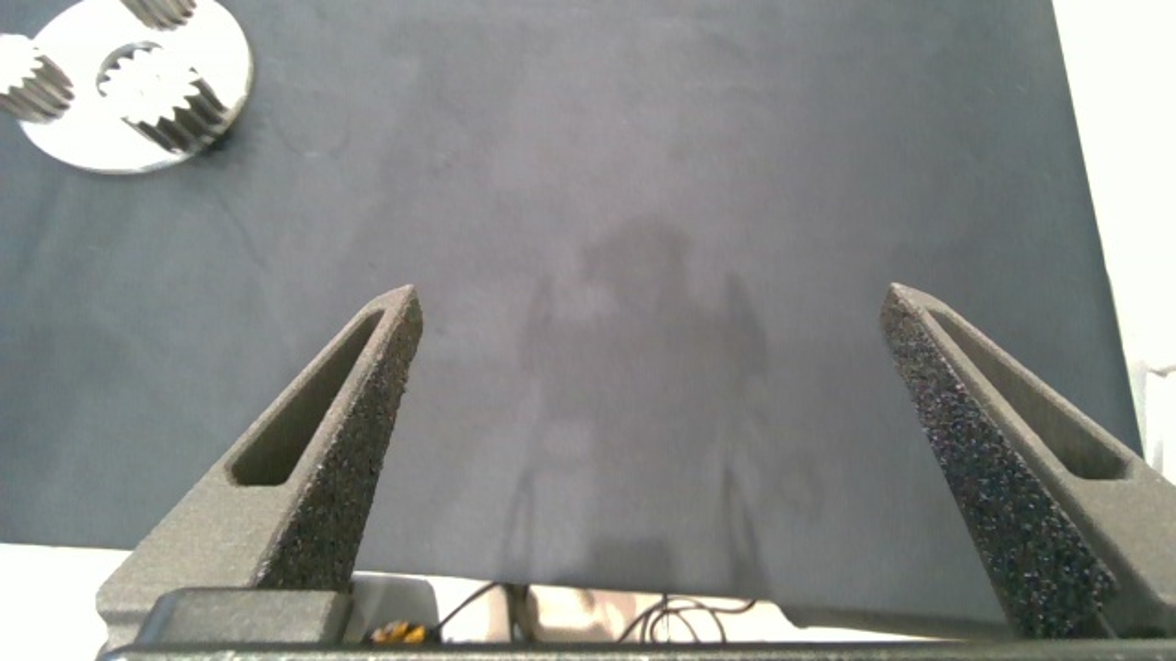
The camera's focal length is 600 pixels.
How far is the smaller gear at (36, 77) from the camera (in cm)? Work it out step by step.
Real span ≈ 4.1 cm
Opposite edges: (36, 48), (36, 122)
Span in pixels = 122 − 48 = 74 px
Distance from the camera = focal length × real span / span in pixels = 600 × 4.1 / 74 = 33.2 cm
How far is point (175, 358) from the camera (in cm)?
32.4
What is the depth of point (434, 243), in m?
0.34
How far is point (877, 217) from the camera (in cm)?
34.3
